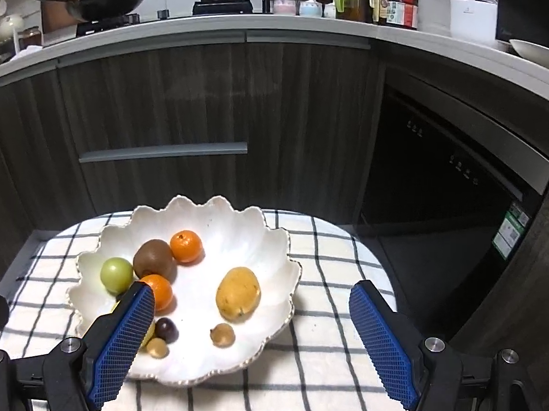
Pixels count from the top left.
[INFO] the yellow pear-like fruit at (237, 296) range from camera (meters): 0.333
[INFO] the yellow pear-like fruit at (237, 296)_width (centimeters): 5.2
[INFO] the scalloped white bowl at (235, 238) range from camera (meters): 0.429
